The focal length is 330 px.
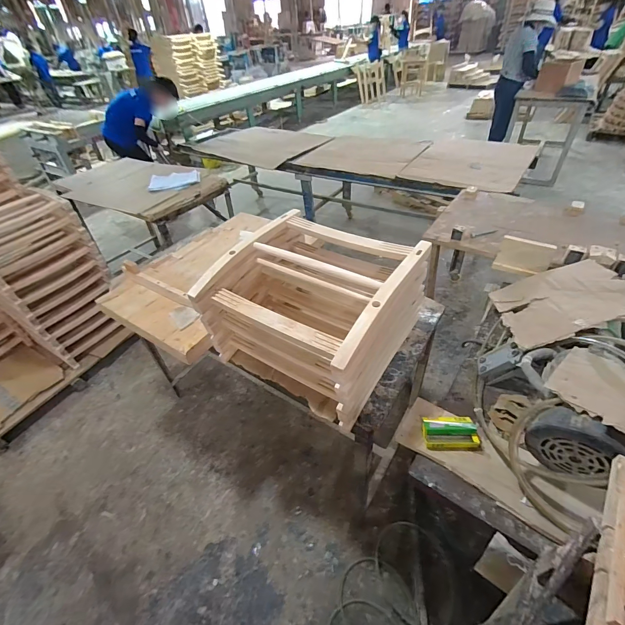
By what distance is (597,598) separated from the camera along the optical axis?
1.301ft

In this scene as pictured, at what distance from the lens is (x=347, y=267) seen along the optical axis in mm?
1015

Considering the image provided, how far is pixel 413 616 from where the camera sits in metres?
1.118

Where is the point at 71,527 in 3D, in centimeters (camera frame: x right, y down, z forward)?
(-101.9, 90.8, 139.8)

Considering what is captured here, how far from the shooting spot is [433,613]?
43.92 inches

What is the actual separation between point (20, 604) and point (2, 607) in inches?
4.45

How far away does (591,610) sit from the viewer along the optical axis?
392 mm

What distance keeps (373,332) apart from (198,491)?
1.274 m

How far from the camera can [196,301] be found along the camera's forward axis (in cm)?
83.1

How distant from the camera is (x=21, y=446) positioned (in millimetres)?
1678

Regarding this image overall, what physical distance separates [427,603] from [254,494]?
2.481 feet

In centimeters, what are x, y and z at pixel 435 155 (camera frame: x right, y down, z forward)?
(86.7, -110.4, 232.9)

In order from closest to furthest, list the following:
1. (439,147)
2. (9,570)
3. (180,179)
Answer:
(9,570), (180,179), (439,147)

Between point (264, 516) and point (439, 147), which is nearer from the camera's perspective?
point (264, 516)

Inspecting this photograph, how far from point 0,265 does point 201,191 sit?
3.526 feet

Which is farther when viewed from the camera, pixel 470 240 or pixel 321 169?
pixel 321 169

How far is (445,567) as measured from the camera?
1.183 m

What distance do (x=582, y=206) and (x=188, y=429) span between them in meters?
2.104

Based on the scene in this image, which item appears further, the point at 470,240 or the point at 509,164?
the point at 509,164

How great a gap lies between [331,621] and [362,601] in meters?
0.128

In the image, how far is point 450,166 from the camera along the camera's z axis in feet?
7.487

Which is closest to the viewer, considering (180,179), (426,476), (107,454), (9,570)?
(426,476)

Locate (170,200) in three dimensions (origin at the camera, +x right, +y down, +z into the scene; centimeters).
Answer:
(-85.2, -66.8, 197.8)
